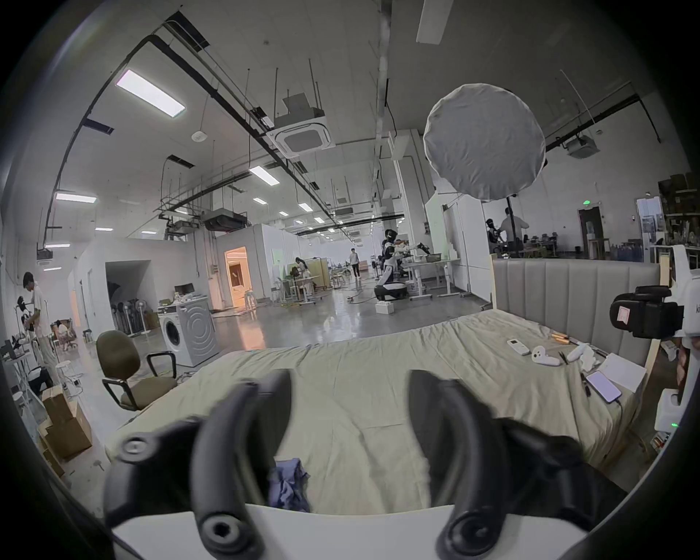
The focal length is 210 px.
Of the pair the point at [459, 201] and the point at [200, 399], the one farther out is the point at [459, 201].
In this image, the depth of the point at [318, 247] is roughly 23.0ft.
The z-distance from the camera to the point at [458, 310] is 9.4ft.
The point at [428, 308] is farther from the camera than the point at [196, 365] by 4.1ft.
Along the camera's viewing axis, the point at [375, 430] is 1.6ft out.
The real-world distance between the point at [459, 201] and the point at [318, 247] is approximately 16.1ft.
